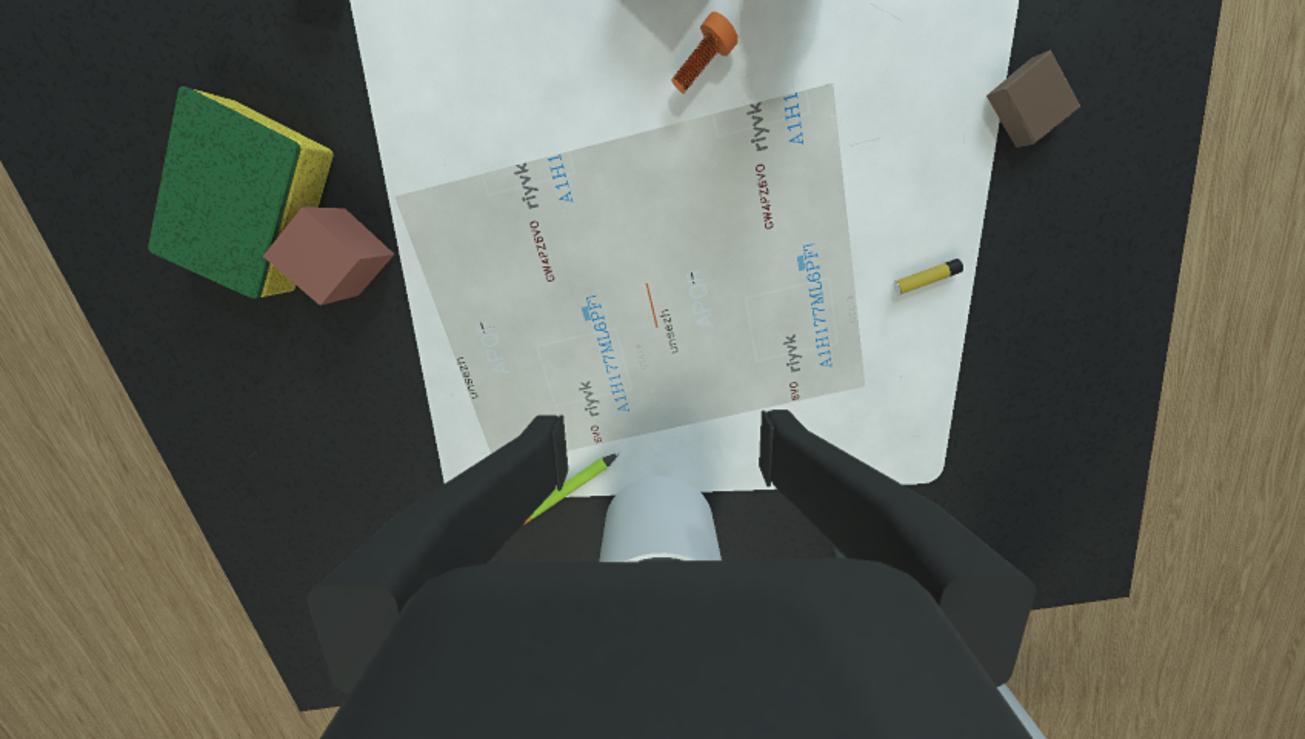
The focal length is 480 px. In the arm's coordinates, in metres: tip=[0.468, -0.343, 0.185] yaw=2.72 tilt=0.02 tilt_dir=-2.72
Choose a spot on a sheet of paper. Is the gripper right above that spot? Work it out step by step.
Sheet of paper: at (650, 274)
Spot straight below the gripper: (656, 333)
Gap right in the picture ~ -0.004 m
Gap up in the picture ~ 0.042 m
Picture right, in the arm's axes = (cos(yaw), sin(yaw)) = (cos(2.72), sin(2.72)) = (-0.912, 0.409)
Picture up, in the arm's axes = (-sin(yaw), cos(yaw)) = (-0.409, -0.912)
Move = gap right * picture right + gap up * picture up = -0.004 * (-0.912, 0.409) + 0.042 * (-0.409, -0.912) = (-0.014, -0.040) m
New position = tip + move = (0.468, -0.343) + (-0.014, -0.040) = (0.454, -0.383) m
Distance to move = sqrt((-0.014)**2 + (-0.040)**2) = 0.042 m
Lined up (within 0.02 m)? 0.042 >= 0.02, so no
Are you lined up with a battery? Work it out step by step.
Battery: at (928, 276)
Spot straight below the gripper: (656, 333)
Gap right in the picture ~ 0.189 m
Gap up in the picture ~ 0.038 m
Picture right, in the arm's axes = (cos(yaw), sin(yaw)) = (cos(2.72), sin(2.72)) = (-0.912, 0.409)
Picture up, in the arm's axes = (-sin(yaw), cos(yaw)) = (-0.409, -0.912)
Move = gap right * picture right + gap up * picture up = 0.189 * (-0.912, 0.409) + 0.038 * (-0.409, -0.912) = (-0.188, 0.043) m
New position = tip + move = (0.468, -0.343) + (-0.188, 0.043) = (0.280, -0.300) m
Distance to move = sqrt((-0.188)**2 + 0.043**2) = 0.193 m
Lined up (within 0.02 m)? 0.193 >= 0.02, so no
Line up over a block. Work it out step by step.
Block: at (328, 254)
Spot straight below the gripper: (656, 333)
Gap right in the picture ~ -0.201 m
Gap up in the picture ~ 0.064 m
Picture right, in the arm's axes = (cos(yaw), sin(yaw)) = (cos(2.72), sin(2.72)) = (-0.912, 0.409)
Picture up, in the arm's axes = (-sin(yaw), cos(yaw)) = (-0.409, -0.912)
Move = gap right * picture right + gap up * picture up = -0.201 * (-0.912, 0.409) + 0.064 * (-0.409, -0.912) = (0.157, -0.141) m
New position = tip + move = (0.468, -0.343) + (0.157, -0.141) = (0.625, -0.484) m
Distance to move = sqrt(0.157**2 + (-0.141)**2) = 0.211 m
Lined up already (within 0.02 m)? 0.211 >= 0.02, so no
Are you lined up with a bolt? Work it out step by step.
Bolt: at (707, 50)
Spot straight below the gripper: (656, 333)
Gap right in the picture ~ 0.033 m
Gap up in the picture ~ 0.175 m
Picture right, in the arm's axes = (cos(yaw), sin(yaw)) = (cos(2.72), sin(2.72)) = (-0.912, 0.409)
Picture up, in the arm's axes = (-sin(yaw), cos(yaw)) = (-0.409, -0.912)
Move = gap right * picture right + gap up * picture up = 0.033 * (-0.912, 0.409) + 0.175 * (-0.409, -0.912) = (-0.102, -0.146) m
New position = tip + move = (0.468, -0.343) + (-0.102, -0.146) = (0.366, -0.489) m
Distance to move = sqrt((-0.102)**2 + (-0.146)**2) = 0.178 m
Lined up (within 0.02 m)? 0.178 >= 0.02, so no
